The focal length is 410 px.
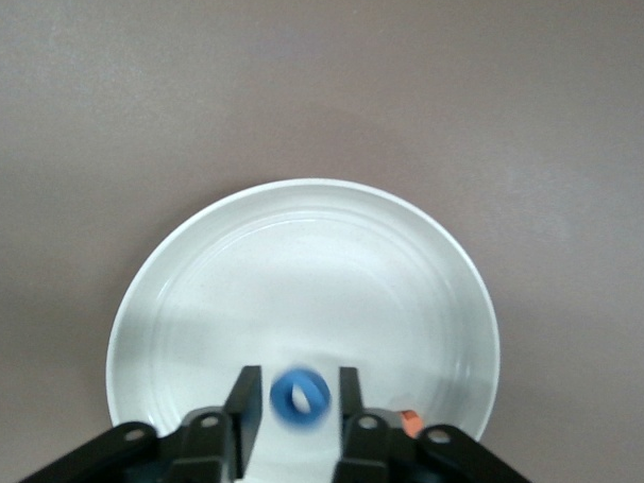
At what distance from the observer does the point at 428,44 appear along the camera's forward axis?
0.713ft

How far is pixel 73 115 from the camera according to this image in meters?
0.20

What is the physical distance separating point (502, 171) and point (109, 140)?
0.687 ft

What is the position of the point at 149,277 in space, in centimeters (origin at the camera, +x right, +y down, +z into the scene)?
(-8.1, 1.7, 19.4)

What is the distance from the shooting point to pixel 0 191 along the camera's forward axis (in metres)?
0.20

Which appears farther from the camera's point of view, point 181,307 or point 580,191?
point 580,191

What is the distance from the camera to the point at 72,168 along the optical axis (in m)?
0.20

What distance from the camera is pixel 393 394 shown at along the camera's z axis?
0.23 m

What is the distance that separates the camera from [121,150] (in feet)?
0.68

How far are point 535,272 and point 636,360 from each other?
0.10 m

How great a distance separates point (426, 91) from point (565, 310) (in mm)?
155

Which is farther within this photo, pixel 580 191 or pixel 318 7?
pixel 580 191

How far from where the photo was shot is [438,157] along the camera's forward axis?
225 mm

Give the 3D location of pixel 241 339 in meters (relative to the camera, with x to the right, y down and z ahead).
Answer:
(-0.043, 0.052, 0.220)

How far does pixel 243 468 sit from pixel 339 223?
122 mm

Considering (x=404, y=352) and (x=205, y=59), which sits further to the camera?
(x=404, y=352)

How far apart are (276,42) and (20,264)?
6.74 inches

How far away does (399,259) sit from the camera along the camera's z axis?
219 mm

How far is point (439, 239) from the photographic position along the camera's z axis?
20.7 cm

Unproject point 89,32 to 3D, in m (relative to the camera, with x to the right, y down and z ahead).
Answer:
(-0.112, -0.101, 0.198)

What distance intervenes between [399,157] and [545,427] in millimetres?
193
